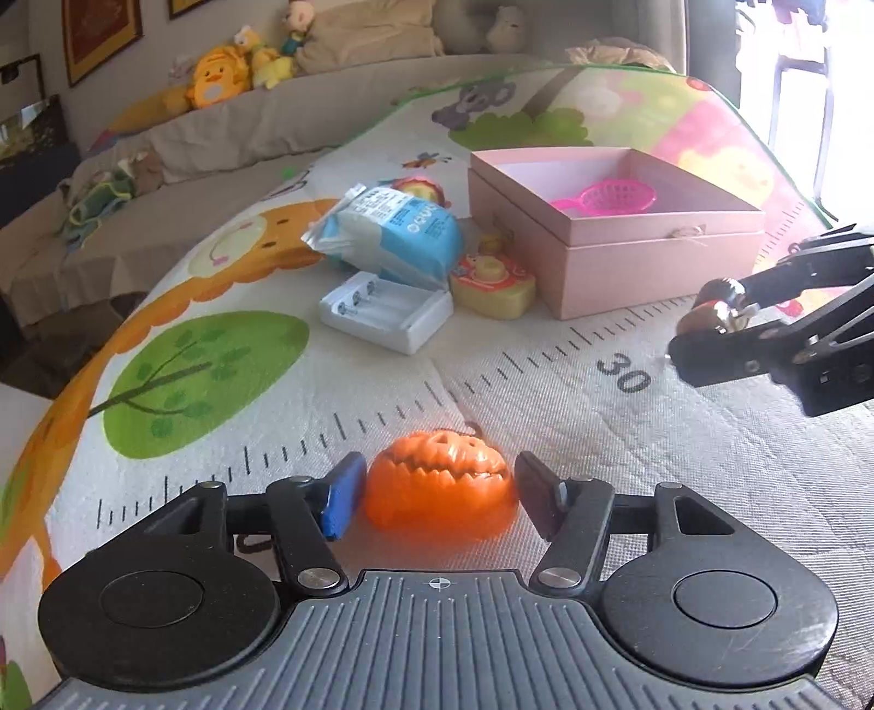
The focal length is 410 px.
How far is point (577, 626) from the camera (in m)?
0.049
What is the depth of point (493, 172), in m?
0.300
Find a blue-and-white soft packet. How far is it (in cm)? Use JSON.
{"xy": [394, 232], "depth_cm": 26.2}
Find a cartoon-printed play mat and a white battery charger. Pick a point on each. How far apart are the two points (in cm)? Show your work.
Cartoon-printed play mat: pixel (547, 394), depth ≈ 20.3 cm
White battery charger: pixel (388, 314), depth ≈ 24.9 cm
Offset in the image plane ≈ 9.7 cm
Depth offset = 24.9 - 20.3 = 4.6 cm
Straight-line distance = √(offset in the image plane² + depth offset²) = √(9.7² + 4.6²) = 10.7 cm
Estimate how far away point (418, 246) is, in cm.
26.3
